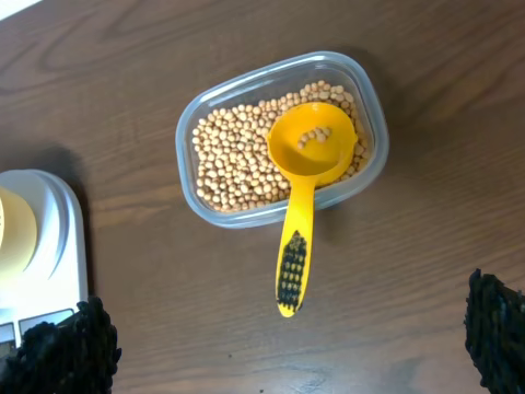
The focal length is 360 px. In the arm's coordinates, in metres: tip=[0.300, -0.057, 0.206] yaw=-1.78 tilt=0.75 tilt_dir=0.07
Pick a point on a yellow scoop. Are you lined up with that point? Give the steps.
Yellow scoop: at (313, 164)
Spot straight below the gripper: (340, 308)
Error right in the image ≈ -0.013 m
Error up in the image ≈ 0.108 m
Image right, in the arm's axes = (cos(yaw), sin(yaw)) = (cos(-1.78), sin(-1.78)) = (-0.208, -0.978)
Image up, in the arm's axes = (-sin(yaw), cos(yaw)) = (0.978, -0.208)
Move = error right · image right + error up · image up = -0.013 · (-0.208, -0.978) + 0.108 · (0.978, -0.208) = (0.108, -0.010) m
Goal = tip + move = (0.300, -0.057) + (0.108, -0.010) = (0.408, -0.067) m
Distance to move = √(0.108² + (-0.010)²) = 0.108 m
Lined up (within 0.02 m)? 0.108 ≥ 0.02, so no
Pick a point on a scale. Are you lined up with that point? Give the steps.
Scale: at (3, 312)
Spot straight below the gripper: (340, 308)
Error right in the image ≈ -0.334 m
Error up in the image ≈ -0.009 m
Image right, in the arm's axes = (cos(yaw), sin(yaw)) = (cos(-1.78), sin(-1.78)) = (-0.208, -0.978)
Image up, in the arm's axes = (-sin(yaw), cos(yaw)) = (0.978, -0.208)
Move = error right · image right + error up · image up = -0.334 · (-0.208, -0.978) + (-0.009) · (0.978, -0.208) = (0.061, 0.329) m
Goal = tip + move = (0.300, -0.057) + (0.061, 0.329) = (0.361, 0.272) m
Distance to move = √(0.061² + 0.329²) = 0.335 m
Lined up (within 0.02 m)? 0.335 ≥ 0.02, so no
